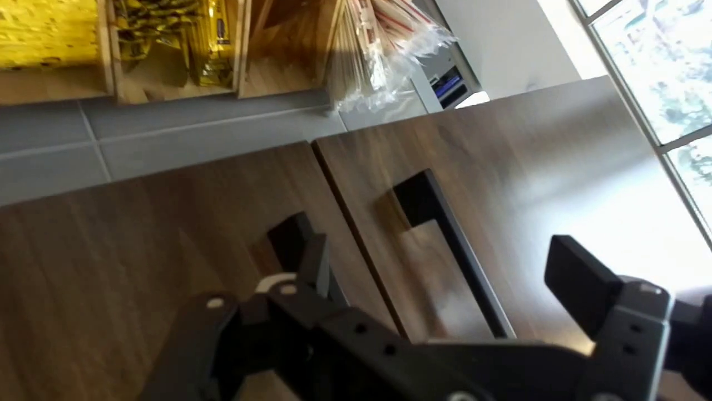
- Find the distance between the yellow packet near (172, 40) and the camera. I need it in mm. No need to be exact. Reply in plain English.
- About 555mm.
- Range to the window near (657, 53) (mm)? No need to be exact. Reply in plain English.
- Looks like 2210mm.
